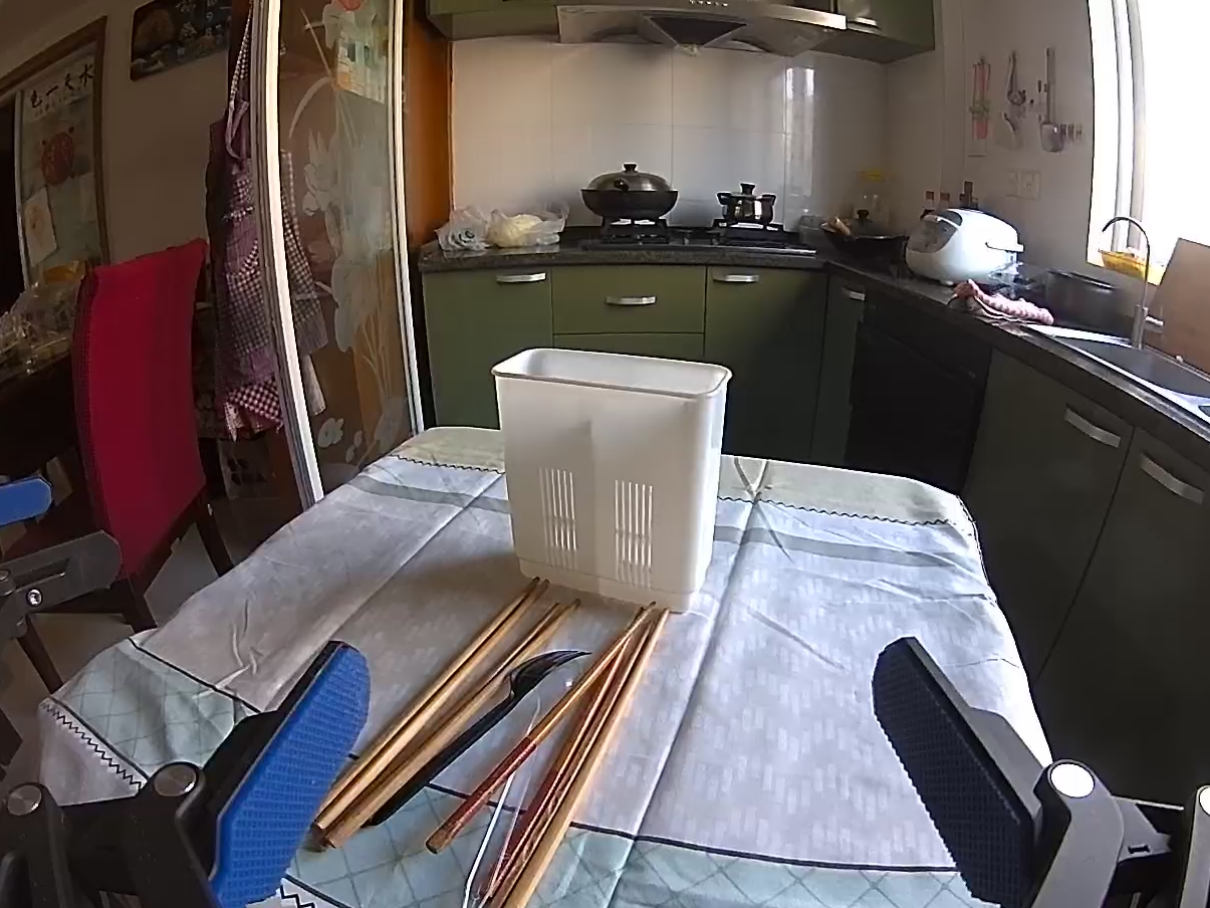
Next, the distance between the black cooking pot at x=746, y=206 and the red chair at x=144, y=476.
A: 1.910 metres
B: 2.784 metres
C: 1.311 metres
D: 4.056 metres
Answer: A
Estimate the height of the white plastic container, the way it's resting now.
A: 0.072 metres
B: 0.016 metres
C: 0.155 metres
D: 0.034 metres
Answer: C
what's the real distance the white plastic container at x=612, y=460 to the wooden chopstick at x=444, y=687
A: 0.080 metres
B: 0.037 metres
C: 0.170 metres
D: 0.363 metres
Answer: C
